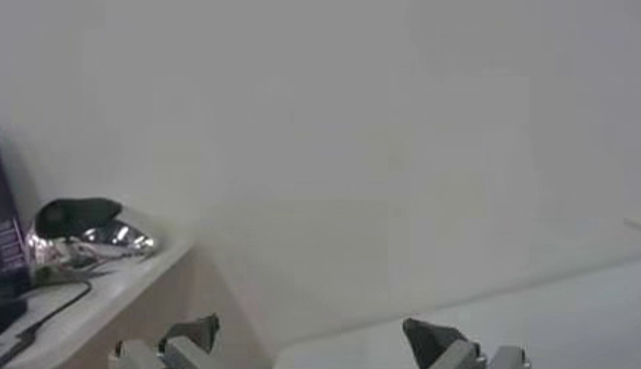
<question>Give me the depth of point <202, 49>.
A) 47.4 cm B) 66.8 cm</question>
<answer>B</answer>
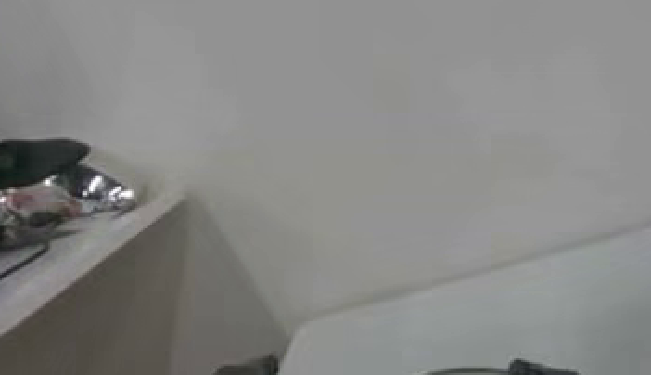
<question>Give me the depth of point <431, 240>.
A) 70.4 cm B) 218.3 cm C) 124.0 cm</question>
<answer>A</answer>
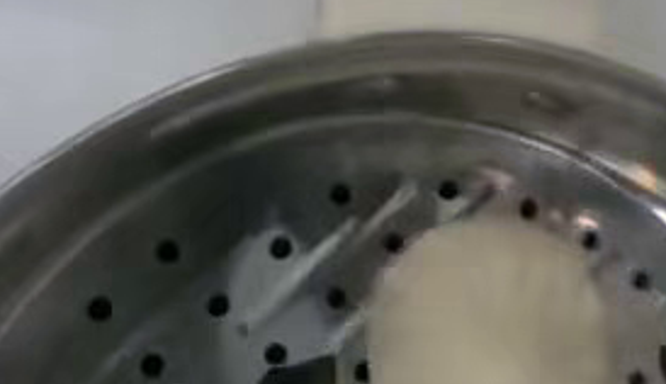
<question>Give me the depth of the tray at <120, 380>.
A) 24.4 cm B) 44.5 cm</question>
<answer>A</answer>
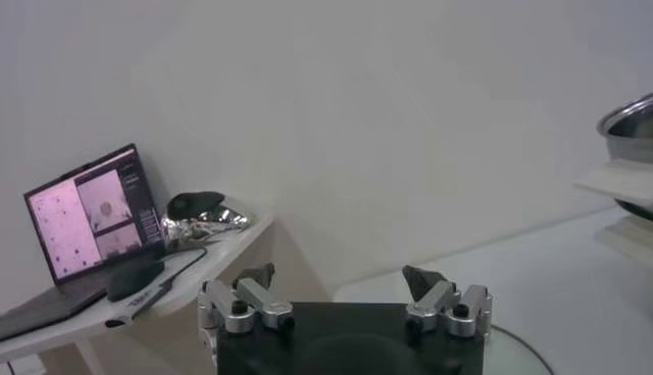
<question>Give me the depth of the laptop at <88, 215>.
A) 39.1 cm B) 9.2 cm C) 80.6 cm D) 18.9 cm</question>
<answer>C</answer>
